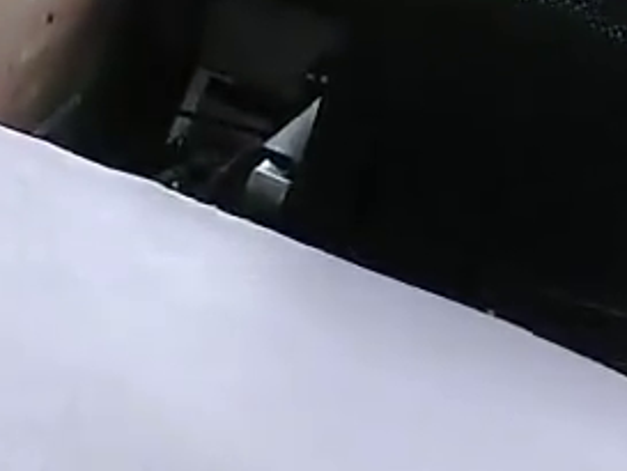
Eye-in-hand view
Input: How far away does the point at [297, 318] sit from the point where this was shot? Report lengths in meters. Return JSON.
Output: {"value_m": 0.483}
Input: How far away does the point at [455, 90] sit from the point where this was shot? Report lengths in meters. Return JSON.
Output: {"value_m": 0.646}
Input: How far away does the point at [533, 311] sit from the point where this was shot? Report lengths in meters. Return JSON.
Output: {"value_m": 0.724}
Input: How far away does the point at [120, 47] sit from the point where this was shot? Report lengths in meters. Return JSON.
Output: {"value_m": 2.075}
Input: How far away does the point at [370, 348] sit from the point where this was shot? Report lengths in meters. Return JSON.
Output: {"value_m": 0.481}
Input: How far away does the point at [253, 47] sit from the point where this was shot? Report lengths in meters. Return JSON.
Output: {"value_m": 2.187}
